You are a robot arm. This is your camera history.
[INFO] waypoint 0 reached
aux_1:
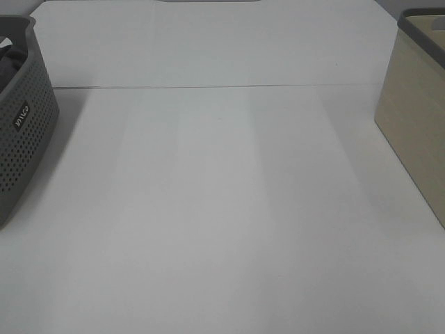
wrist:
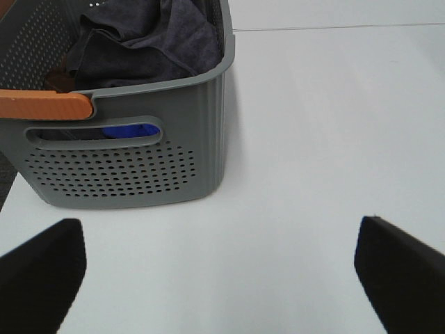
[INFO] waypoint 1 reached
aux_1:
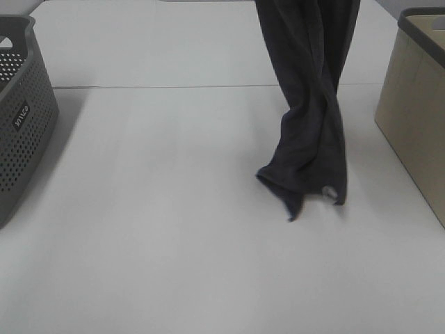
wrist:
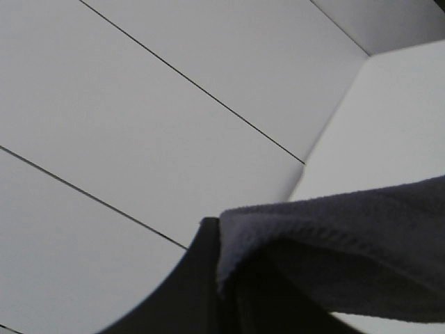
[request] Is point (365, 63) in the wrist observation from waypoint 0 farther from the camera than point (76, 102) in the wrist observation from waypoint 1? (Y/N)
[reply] N
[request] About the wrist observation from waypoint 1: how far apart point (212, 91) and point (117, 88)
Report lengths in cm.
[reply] 25.0
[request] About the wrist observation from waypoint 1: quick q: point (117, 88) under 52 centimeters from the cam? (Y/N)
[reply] N
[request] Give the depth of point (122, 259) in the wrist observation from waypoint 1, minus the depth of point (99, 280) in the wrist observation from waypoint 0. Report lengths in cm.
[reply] 56.2
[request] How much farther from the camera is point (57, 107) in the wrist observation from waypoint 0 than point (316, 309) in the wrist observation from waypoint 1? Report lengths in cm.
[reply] 20.7
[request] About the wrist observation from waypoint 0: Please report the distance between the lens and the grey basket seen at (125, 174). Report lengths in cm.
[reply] 36.2
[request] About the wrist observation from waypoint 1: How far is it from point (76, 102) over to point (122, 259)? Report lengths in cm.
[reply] 42.7
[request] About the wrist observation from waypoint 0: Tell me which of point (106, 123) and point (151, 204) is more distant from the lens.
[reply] point (151, 204)
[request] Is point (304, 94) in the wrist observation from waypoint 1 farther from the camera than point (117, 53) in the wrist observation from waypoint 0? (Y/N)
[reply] Y
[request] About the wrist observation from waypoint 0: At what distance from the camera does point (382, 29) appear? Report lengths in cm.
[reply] 69.7
